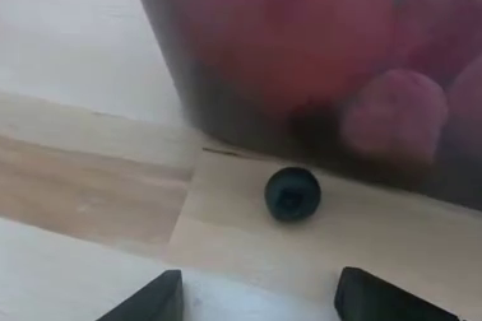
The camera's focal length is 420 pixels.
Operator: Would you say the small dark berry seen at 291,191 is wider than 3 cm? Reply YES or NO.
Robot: NO
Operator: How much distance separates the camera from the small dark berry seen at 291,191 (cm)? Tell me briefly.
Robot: Close to 10.9 cm.
